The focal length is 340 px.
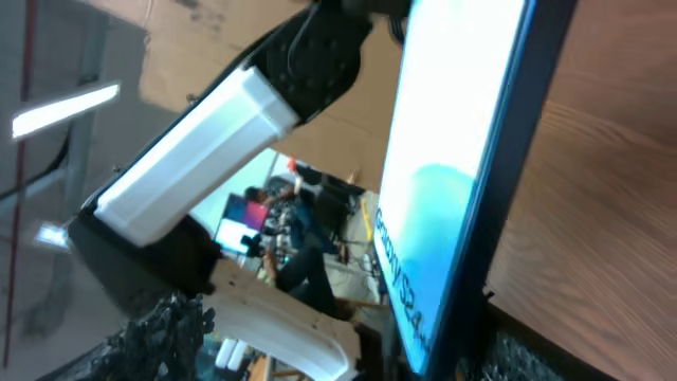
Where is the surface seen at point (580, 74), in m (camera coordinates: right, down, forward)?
(0.321, -0.150, 0.447)

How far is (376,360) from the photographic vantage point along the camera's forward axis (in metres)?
0.394

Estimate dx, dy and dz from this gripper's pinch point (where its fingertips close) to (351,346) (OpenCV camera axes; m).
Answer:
(0.019, 0.147, 0.299)

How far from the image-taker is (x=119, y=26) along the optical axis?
2.818m

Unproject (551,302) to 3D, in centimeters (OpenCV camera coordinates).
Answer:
(23.4, 12.3, 36.9)

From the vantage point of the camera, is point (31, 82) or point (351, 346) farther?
point (31, 82)

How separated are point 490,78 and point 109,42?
11.867ft

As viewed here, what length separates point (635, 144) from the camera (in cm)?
34.6

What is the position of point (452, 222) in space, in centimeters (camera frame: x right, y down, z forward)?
(2.3, 0.7, 6.9)

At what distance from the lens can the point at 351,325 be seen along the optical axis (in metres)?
0.428

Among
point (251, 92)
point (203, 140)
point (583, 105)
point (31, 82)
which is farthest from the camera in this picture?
point (31, 82)

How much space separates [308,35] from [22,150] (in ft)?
11.105

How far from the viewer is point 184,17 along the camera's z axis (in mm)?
749

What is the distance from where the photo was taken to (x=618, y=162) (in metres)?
0.355

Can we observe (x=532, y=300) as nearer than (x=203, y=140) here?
No

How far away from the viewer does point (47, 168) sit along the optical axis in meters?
2.862

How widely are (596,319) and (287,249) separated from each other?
2402 mm

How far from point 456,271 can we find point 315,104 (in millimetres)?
190

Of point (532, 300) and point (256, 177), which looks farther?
point (256, 177)

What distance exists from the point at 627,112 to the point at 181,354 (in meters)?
0.467

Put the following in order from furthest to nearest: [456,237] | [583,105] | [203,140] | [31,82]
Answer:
[31,82] > [583,105] > [203,140] > [456,237]

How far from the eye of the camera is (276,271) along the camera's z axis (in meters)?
2.074

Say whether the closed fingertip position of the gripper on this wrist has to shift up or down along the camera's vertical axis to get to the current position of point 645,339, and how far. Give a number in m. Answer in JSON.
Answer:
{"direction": "down", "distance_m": 0.089}

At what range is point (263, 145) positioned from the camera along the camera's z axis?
25.3 centimetres

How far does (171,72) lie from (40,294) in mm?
3711

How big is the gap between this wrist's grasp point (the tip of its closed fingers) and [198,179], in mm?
211

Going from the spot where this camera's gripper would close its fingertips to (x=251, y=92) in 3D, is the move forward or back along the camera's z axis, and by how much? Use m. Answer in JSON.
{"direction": "forward", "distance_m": 0.137}
